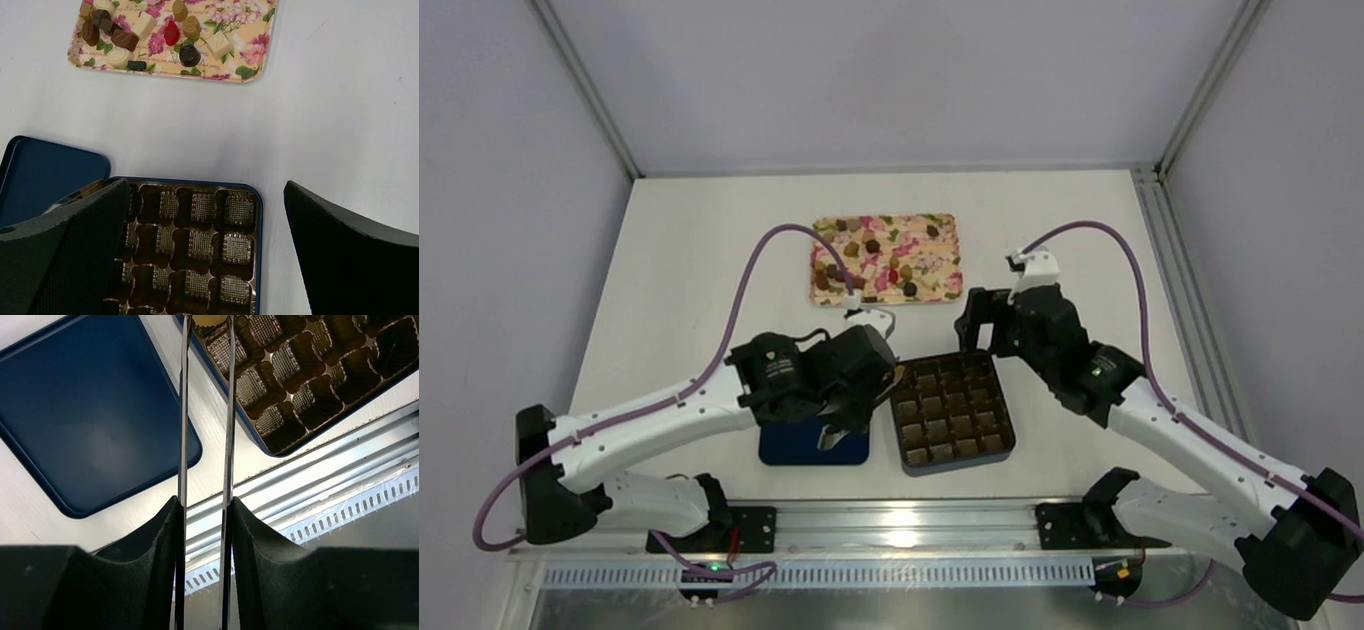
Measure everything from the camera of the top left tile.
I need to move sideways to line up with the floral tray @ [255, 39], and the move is 6.0 centimetres right.
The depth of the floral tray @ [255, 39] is 32.8 centimetres.
